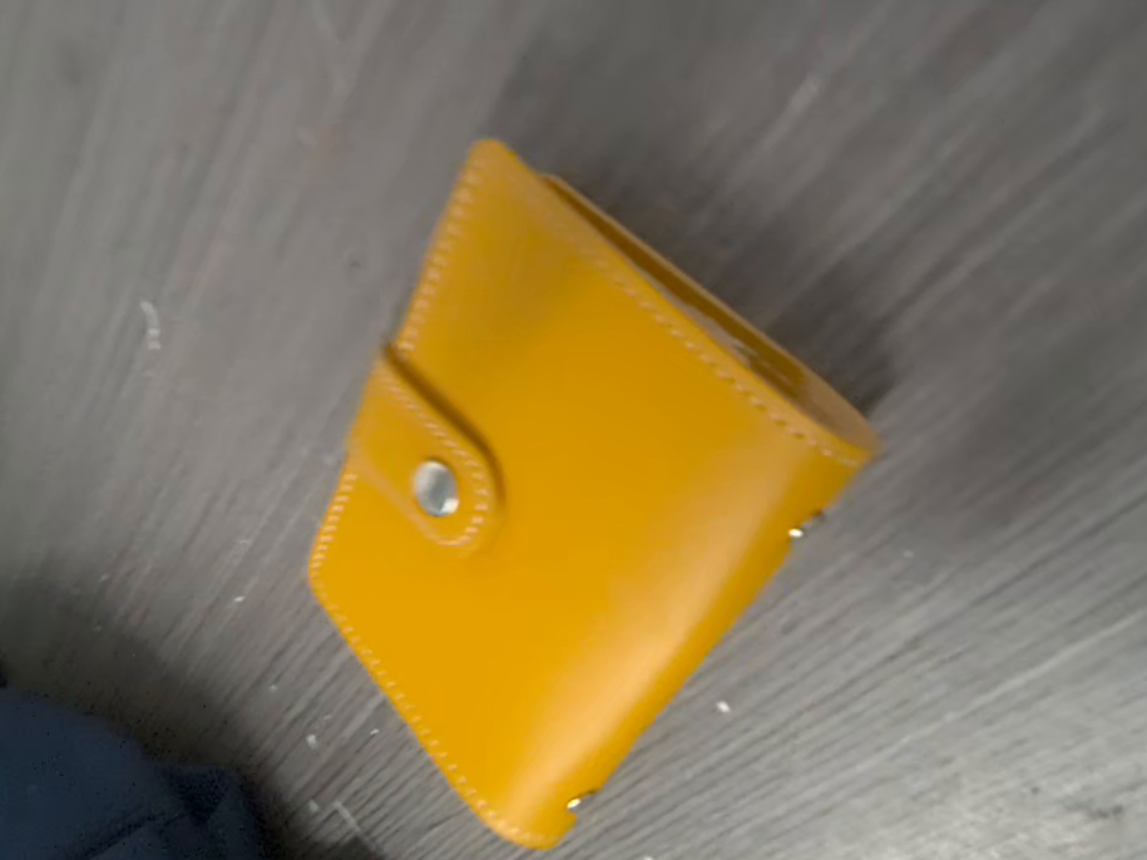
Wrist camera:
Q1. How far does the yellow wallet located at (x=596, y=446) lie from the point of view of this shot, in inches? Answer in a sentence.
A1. The yellow wallet located at (x=596, y=446) sits 5.4in from the camera.

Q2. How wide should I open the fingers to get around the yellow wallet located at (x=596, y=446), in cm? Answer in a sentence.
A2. The true width of the yellow wallet located at (x=596, y=446) is 7.8cm.

